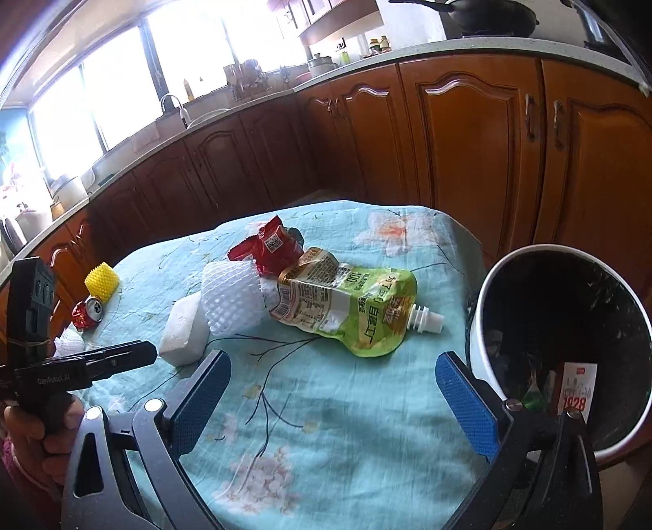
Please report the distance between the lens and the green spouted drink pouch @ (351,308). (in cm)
20.8
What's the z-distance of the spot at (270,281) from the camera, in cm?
28.0
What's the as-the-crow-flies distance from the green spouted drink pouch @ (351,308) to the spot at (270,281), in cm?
11.3
